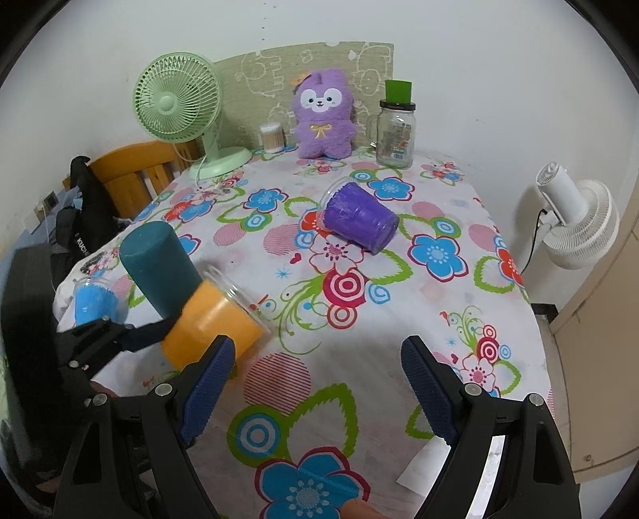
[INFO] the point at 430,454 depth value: 135mm
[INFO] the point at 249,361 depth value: 208mm
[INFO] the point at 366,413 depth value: 169mm
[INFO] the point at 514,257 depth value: 689mm
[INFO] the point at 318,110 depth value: 435mm
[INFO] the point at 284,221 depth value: 347mm
